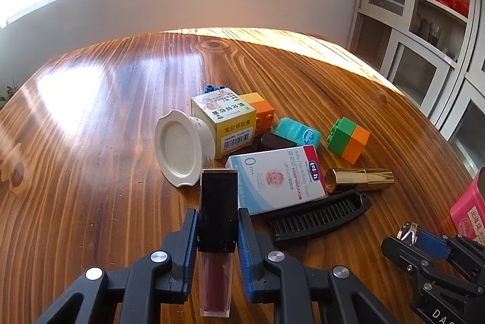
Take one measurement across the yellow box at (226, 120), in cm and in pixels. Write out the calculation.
Physical size ≈ 6.4 cm
Opposite edges: (213, 91), (239, 148)
Size in pixels = √((239 - 213)² + (148 - 91)²) = 63 px
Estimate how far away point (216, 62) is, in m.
0.381
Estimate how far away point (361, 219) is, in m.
0.163
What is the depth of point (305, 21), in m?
1.038
